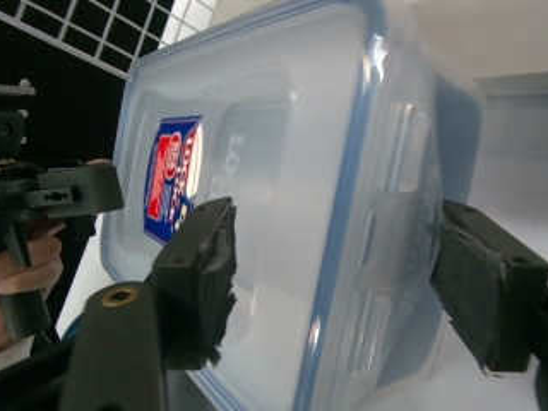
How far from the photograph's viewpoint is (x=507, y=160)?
0.420ft

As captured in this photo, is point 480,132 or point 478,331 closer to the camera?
point 478,331

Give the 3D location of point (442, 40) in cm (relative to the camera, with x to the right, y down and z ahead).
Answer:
(6.8, -6.6, 14.4)

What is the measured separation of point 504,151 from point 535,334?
3.40 inches

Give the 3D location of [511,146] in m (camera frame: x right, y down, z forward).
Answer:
(0.086, -0.021, 0.128)

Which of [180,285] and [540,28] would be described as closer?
[180,285]

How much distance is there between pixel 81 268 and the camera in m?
0.475

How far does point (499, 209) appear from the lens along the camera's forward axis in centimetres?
12.6

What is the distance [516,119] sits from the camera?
129 millimetres

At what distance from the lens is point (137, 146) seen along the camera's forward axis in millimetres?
237

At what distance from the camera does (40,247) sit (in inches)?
10.13

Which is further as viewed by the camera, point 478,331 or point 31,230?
point 31,230

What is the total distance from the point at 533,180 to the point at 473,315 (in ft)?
0.239

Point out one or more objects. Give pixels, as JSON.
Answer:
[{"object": "container", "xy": [298, 172]}]

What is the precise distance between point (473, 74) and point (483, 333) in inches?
3.89

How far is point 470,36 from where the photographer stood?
0.135 m

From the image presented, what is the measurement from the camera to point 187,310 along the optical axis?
0.069m
